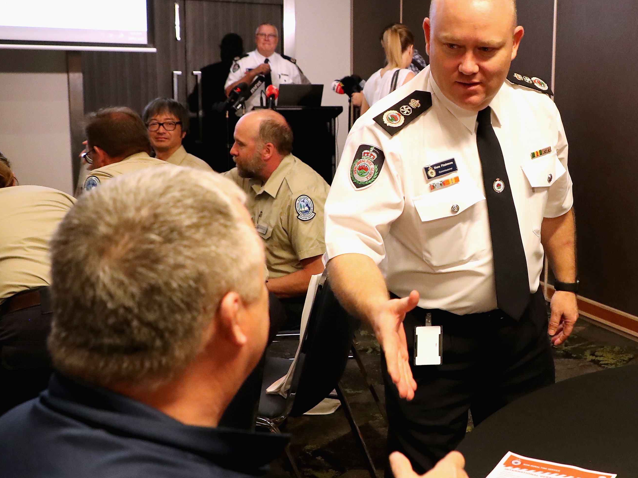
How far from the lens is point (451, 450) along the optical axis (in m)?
1.64

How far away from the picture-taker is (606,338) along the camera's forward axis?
4013mm

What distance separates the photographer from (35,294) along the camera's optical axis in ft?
6.65

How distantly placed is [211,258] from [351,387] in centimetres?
272

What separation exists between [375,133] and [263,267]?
817mm

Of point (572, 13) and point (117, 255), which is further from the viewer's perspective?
point (572, 13)

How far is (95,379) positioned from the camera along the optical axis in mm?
760

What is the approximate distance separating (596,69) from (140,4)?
2602 mm

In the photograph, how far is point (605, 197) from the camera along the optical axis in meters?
4.17

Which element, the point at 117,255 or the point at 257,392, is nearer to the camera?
the point at 117,255

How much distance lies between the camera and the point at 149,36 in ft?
13.7

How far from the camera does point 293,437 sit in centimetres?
296

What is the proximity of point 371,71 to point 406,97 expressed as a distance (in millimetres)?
6006

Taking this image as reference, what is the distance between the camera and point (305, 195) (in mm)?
3077

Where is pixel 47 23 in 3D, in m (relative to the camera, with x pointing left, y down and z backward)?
(1.44, -1.15, -3.91)

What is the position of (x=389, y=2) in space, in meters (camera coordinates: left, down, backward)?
(-0.68, -2.28, -7.07)

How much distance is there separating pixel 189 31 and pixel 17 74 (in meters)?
3.76

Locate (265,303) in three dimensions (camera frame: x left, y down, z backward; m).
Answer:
(0.06, 0.08, -0.87)

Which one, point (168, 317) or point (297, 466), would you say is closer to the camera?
point (168, 317)

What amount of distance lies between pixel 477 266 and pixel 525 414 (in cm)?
40

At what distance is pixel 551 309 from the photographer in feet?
6.23

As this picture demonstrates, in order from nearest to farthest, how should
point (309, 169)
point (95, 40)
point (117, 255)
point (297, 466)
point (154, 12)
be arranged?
point (117, 255) < point (297, 466) < point (309, 169) < point (95, 40) < point (154, 12)

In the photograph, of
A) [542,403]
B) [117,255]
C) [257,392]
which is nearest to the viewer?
[117,255]
